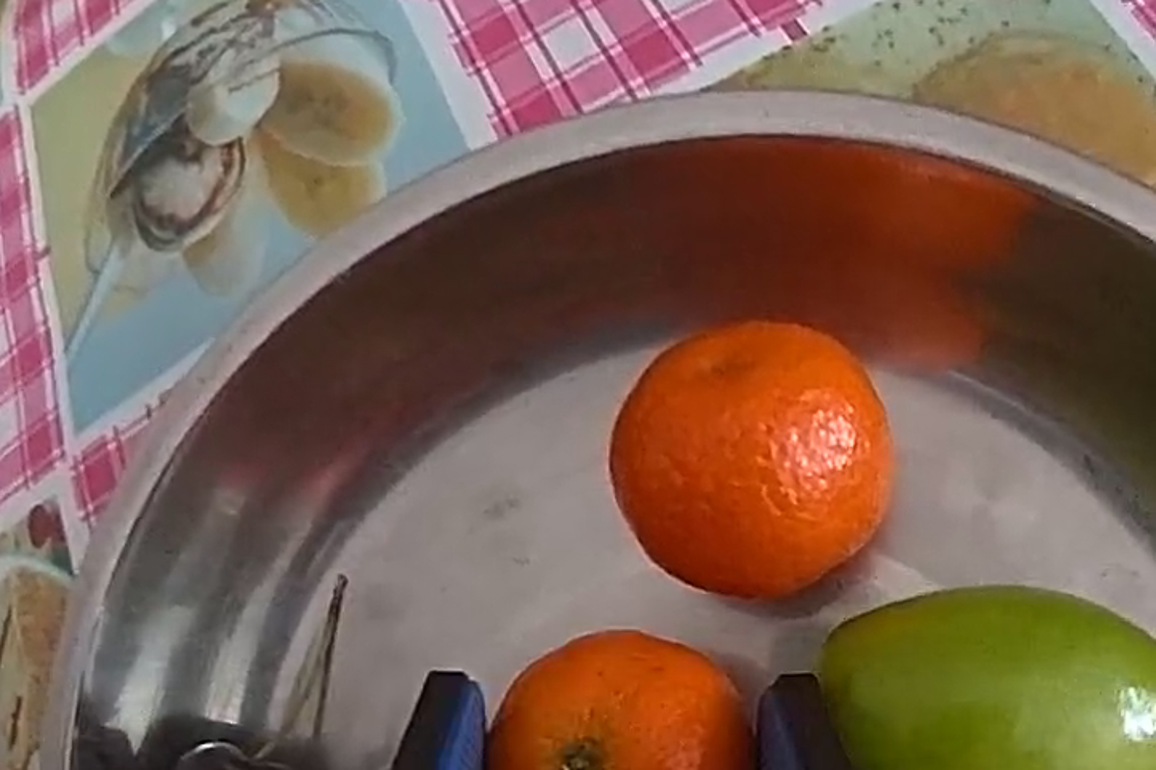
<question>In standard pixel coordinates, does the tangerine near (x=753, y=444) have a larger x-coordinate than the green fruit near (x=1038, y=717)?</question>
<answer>no</answer>
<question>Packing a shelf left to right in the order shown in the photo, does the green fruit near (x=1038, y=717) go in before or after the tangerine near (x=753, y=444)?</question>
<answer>after</answer>
